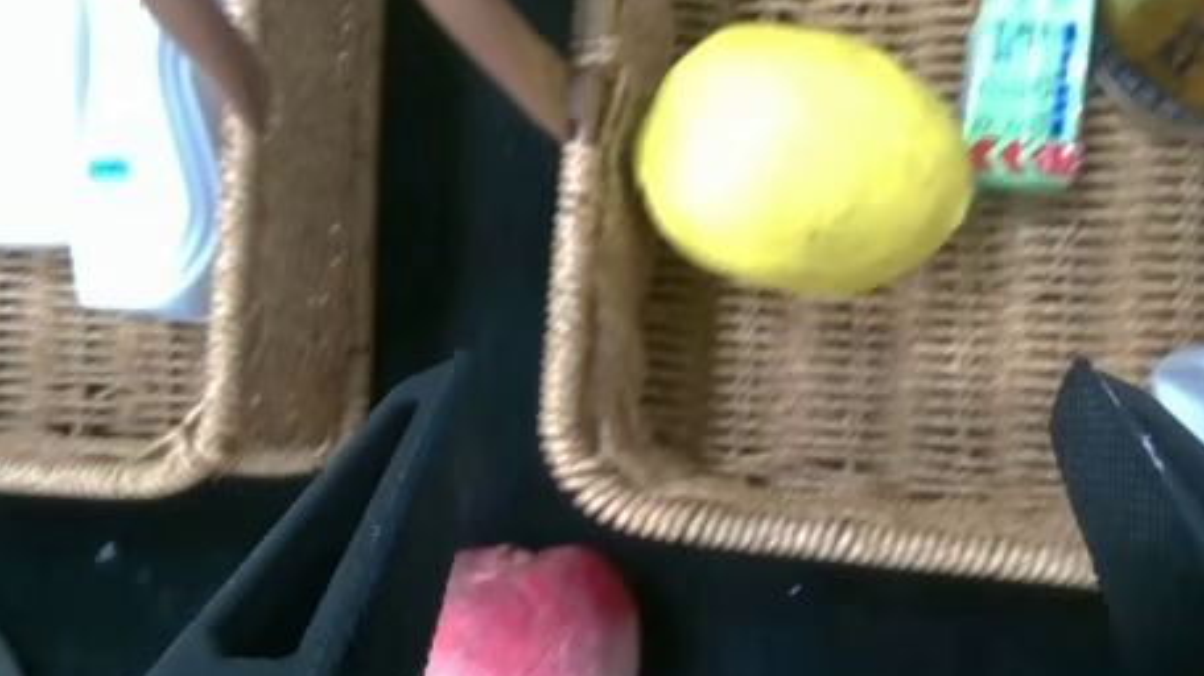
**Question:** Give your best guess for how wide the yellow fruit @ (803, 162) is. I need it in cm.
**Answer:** 7.7 centimeters

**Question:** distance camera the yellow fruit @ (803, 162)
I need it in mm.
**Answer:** 186 millimeters

